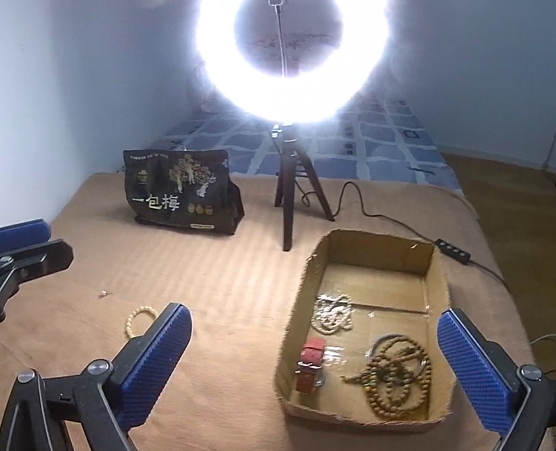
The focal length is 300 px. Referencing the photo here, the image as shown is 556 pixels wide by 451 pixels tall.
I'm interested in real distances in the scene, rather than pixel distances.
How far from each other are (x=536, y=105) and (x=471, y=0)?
2.564 ft

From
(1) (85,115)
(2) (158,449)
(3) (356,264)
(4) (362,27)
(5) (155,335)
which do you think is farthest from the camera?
(1) (85,115)

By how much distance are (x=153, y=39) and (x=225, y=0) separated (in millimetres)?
739

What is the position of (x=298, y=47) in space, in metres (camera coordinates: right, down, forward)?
(0.064, -0.692, 1.007)

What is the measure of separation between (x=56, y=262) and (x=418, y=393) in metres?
0.35

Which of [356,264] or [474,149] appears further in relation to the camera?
[474,149]

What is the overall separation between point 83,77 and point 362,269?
84.2 cm

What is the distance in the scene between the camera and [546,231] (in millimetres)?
949

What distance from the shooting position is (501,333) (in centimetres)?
31.2

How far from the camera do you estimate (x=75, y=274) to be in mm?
455

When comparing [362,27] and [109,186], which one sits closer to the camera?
[362,27]

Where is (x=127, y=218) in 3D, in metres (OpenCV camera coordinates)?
(-0.328, -0.013, 0.586)

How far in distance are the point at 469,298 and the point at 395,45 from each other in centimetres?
148.0

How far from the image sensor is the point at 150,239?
1.739ft

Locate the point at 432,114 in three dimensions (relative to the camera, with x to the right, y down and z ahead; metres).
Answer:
(0.893, -0.656, 1.487)

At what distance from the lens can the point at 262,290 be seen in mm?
423

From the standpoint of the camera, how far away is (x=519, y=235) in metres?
0.96

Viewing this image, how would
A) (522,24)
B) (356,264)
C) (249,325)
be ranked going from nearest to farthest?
(249,325), (356,264), (522,24)

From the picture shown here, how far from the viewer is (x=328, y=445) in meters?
0.24

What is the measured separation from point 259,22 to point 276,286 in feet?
4.65

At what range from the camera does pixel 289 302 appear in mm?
401

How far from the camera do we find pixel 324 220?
21.82 inches

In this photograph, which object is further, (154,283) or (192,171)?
(192,171)
